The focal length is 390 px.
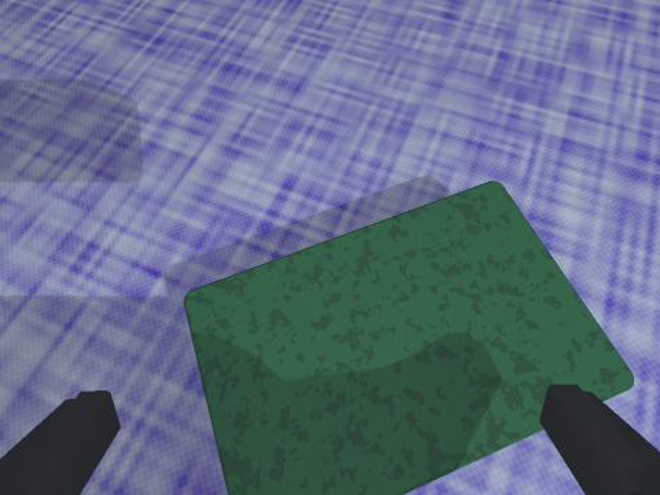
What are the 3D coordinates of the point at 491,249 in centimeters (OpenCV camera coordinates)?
(5.2, 0.1, 12.4)

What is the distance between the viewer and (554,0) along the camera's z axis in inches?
8.37

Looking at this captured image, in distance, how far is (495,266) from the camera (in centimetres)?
12.1

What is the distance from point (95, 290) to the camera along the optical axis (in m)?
0.153

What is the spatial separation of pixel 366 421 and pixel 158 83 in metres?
0.189

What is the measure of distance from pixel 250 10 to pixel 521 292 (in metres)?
0.208

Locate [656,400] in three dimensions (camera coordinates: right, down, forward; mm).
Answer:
(110, 51, 127)

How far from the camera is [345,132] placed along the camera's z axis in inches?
7.09

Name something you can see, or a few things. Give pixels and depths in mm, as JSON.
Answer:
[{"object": "sponge", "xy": [393, 351], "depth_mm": 112}]

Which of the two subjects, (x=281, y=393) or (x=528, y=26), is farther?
(x=528, y=26)

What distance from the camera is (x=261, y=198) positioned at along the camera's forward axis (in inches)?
6.58

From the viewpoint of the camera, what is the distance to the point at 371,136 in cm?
17.9

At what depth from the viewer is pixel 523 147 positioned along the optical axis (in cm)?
17.2

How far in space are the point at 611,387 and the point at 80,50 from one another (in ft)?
0.917

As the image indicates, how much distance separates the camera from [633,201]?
0.520ft

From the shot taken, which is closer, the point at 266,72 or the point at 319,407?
the point at 319,407

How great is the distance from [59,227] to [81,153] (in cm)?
3.9
